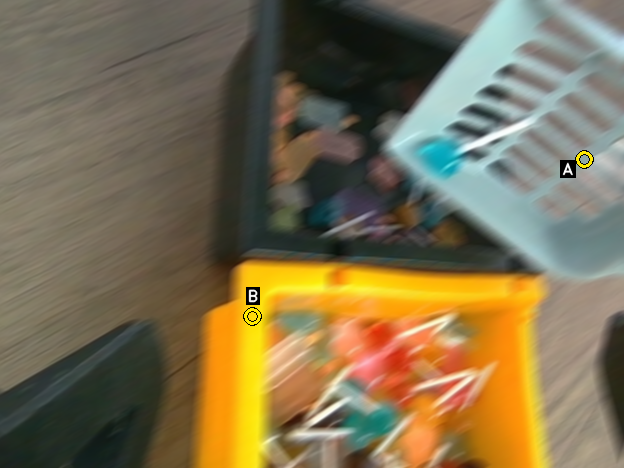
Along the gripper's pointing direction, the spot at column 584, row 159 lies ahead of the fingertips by 4.1 inches.
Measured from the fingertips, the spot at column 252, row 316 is 3.1 inches away.
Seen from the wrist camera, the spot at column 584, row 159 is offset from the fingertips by 3.0 inches right.
